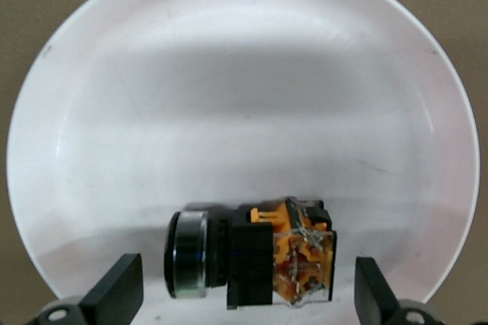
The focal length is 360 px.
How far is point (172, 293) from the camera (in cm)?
13.8
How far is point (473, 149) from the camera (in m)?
0.14
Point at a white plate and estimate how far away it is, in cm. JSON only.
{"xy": [230, 76], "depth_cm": 14.7}
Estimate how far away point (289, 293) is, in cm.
14.5
